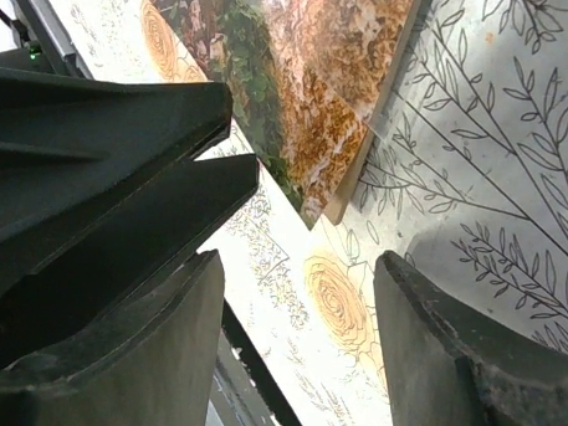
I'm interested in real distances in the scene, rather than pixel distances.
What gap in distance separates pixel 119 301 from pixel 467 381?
0.381 feet

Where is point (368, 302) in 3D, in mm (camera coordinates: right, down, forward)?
(28, 29, 175)

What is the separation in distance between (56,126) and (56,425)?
11.1 cm

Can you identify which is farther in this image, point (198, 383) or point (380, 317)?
point (380, 317)

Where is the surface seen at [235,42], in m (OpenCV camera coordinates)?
(-0.016, -0.057, 0.177)

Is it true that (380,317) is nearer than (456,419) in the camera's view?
No

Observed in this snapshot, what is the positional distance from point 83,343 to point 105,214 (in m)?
0.06

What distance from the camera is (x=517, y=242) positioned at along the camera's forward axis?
4.45 inches

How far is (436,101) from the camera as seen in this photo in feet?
0.39

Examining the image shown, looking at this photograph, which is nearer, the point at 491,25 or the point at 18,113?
the point at 491,25

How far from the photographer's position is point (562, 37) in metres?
0.09

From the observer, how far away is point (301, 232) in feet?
0.65

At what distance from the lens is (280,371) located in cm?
27.3

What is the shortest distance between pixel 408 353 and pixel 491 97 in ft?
0.17

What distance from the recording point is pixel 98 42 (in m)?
0.34

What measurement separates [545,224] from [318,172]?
2.74 inches

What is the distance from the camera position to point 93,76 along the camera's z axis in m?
0.38

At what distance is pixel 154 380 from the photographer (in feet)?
0.28

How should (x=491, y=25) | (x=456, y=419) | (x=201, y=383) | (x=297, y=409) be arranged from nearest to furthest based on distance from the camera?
(x=456, y=419), (x=491, y=25), (x=201, y=383), (x=297, y=409)

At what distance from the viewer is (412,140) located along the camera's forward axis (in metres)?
0.13

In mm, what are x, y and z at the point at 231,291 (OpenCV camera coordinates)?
(-28, 42, 294)

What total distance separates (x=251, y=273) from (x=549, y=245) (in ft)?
0.55

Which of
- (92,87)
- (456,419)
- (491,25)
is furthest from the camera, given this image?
(92,87)
